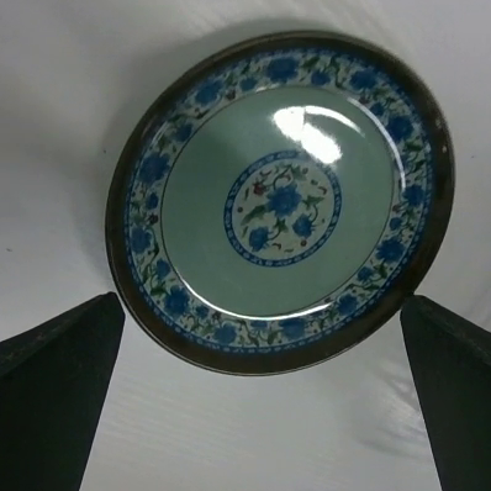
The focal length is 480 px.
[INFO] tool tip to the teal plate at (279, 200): 6.7 centimetres
